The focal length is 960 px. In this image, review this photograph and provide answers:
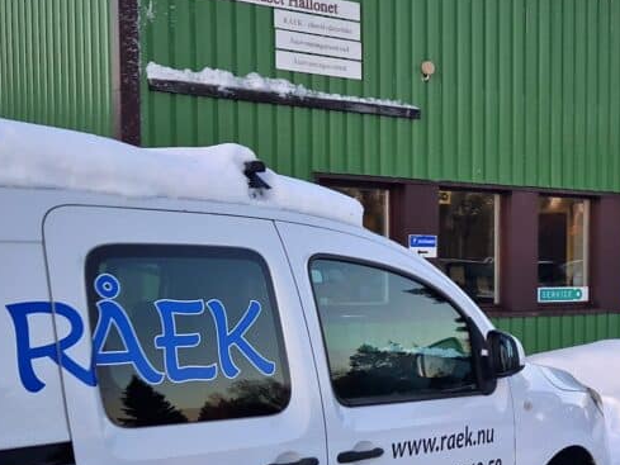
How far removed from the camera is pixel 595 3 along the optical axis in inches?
447

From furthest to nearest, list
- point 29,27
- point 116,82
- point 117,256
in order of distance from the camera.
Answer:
point 29,27 > point 116,82 > point 117,256

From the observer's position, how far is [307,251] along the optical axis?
145 inches

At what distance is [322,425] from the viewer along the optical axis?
3.49 metres

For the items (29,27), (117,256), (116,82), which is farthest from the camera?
(29,27)

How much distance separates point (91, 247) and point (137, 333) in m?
0.31

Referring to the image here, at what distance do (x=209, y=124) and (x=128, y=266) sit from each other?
5.88 meters

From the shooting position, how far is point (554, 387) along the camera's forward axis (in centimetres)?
464

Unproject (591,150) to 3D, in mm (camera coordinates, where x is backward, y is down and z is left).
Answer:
(-11265, -1001, -3378)

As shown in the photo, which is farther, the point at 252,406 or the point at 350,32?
the point at 350,32

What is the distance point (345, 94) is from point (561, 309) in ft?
12.3

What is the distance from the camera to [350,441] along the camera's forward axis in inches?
140

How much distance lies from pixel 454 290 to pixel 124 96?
16.5ft

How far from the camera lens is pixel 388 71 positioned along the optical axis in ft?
32.6

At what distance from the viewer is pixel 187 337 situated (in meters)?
3.25

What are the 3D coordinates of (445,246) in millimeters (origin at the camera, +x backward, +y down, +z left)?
(-10370, 150, -1479)

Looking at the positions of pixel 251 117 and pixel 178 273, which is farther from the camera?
pixel 251 117

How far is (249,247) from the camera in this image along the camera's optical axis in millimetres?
3504

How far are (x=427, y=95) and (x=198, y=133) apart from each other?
8.69ft

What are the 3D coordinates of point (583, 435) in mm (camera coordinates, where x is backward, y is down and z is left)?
(-4697, 1030, -1385)

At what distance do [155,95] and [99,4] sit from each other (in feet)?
3.27

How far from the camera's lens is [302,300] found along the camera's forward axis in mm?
3590
